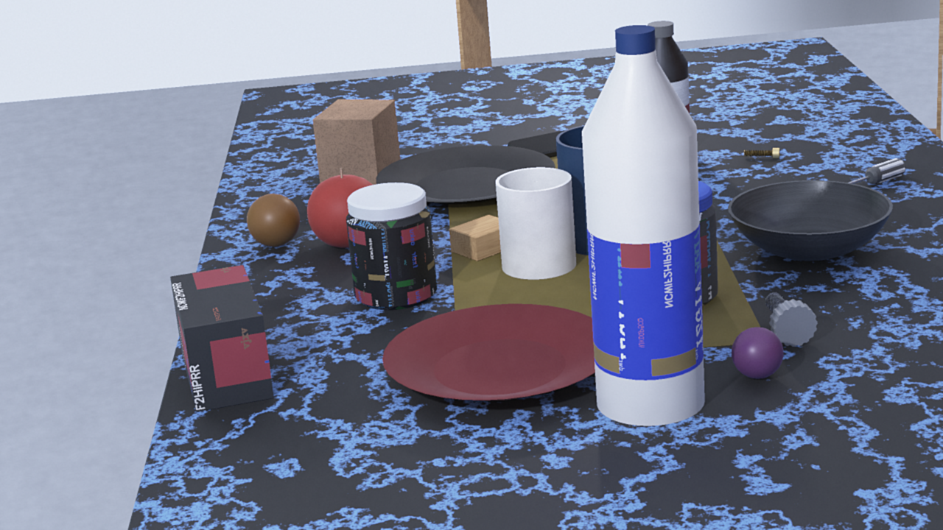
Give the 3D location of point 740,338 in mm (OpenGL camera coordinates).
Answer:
(223, -61, -1364)

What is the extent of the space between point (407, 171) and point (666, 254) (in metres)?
0.726

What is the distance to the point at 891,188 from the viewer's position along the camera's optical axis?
1.790m

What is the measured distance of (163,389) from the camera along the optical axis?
11.953 feet

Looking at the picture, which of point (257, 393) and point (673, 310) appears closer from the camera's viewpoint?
point (673, 310)

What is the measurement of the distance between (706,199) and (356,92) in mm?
953

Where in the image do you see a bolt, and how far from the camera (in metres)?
(790, 320), 1.419 metres

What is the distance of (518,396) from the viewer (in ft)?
4.365

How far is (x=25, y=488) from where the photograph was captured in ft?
10.684

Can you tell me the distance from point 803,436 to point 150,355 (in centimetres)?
274.3

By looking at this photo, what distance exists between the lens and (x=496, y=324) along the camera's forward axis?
1.495m

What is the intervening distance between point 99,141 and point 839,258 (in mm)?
4289

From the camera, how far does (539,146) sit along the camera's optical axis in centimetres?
200.3

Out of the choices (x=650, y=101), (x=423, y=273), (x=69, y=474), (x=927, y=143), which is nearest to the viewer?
(x=650, y=101)

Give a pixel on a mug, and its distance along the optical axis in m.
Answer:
(536,223), 1.599 m

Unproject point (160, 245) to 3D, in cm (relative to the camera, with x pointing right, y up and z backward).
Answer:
(-85.5, 5.4, -453.6)

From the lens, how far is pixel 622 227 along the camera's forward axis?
1.254 metres

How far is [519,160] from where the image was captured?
1.947 metres

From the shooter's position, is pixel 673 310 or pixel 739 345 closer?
pixel 673 310
